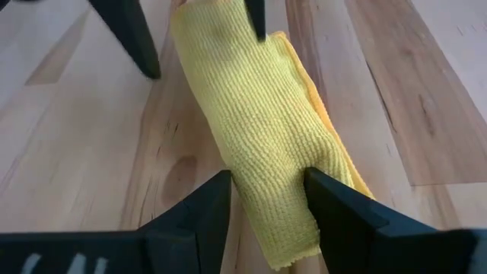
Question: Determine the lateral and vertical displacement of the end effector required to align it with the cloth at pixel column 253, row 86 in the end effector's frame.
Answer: 0.008 meters left / 0.037 meters up

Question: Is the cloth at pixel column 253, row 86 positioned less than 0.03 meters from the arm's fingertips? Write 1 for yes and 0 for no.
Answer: 0

